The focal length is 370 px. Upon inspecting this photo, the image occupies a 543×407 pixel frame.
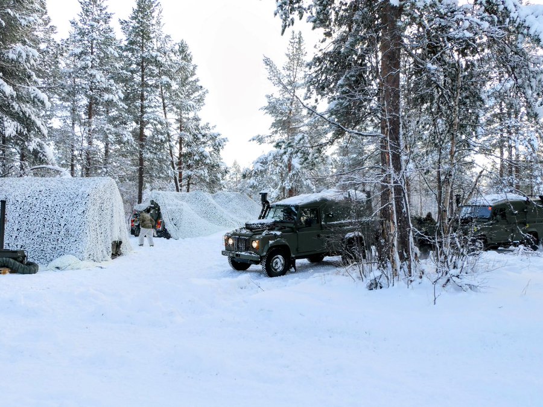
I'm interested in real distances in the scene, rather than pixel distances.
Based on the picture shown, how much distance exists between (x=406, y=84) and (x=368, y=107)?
0.76 metres

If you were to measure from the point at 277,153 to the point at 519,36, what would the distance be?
6.88 meters

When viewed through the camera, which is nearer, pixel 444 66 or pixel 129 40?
pixel 444 66

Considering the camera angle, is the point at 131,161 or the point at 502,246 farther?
the point at 131,161

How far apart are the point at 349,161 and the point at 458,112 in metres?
1.90

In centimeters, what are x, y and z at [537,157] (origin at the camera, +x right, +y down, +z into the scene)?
(461, -80, 673)

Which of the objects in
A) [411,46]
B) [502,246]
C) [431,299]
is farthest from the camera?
[502,246]

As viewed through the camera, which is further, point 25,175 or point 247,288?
point 25,175

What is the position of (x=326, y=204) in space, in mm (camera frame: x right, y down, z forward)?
(1564, 33, 10746)

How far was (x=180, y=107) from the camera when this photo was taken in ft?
89.0

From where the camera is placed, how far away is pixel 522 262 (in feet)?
32.6

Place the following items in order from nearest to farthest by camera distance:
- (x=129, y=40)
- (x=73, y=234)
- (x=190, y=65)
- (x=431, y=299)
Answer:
(x=431, y=299) → (x=73, y=234) → (x=129, y=40) → (x=190, y=65)

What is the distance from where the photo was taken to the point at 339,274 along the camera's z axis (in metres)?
8.00

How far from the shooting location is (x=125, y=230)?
1399 centimetres

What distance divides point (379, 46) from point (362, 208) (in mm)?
3390

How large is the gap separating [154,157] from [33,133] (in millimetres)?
8922

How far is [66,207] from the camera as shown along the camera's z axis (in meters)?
10.8

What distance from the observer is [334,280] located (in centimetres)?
740

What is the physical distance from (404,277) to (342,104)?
4.26 m

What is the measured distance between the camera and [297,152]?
9.75 m

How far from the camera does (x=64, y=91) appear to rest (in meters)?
19.4

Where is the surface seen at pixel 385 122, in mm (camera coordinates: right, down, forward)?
(2174, -1568, 7279)

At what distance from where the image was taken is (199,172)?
1144 inches
